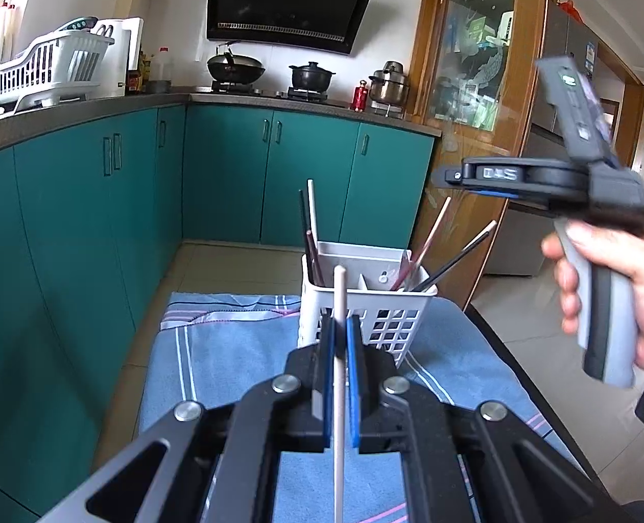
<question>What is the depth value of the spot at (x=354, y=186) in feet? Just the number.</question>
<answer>5.2</answer>
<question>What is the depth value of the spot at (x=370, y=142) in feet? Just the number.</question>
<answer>4.8</answer>
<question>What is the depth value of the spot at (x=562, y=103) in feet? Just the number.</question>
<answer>0.4</answer>
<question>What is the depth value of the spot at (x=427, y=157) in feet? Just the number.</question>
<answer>5.1</answer>
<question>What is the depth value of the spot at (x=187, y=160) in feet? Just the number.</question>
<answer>4.5</answer>
